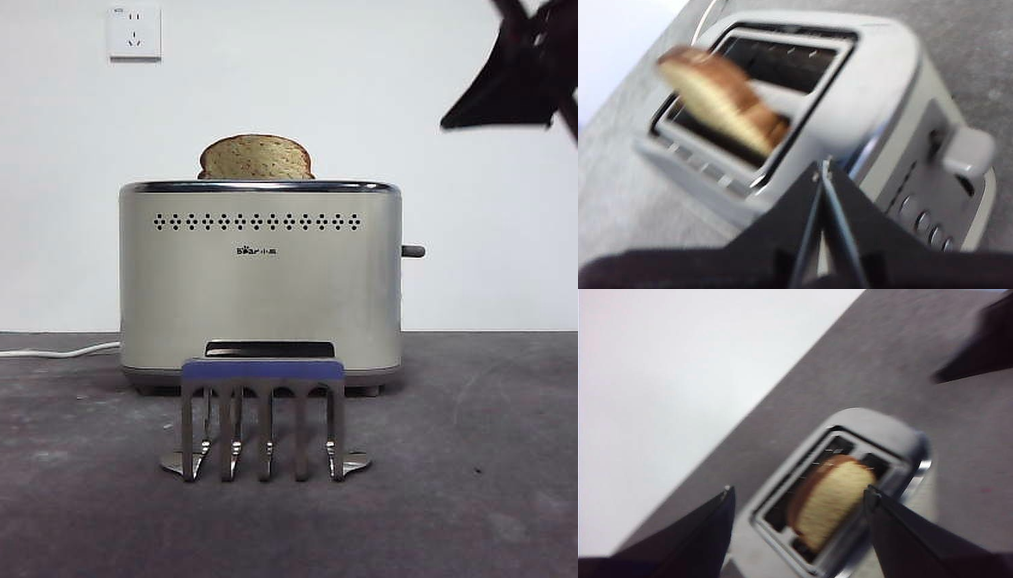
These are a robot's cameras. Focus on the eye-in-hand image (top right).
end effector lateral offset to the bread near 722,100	0.06 m to the left
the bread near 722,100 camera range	0.24 m
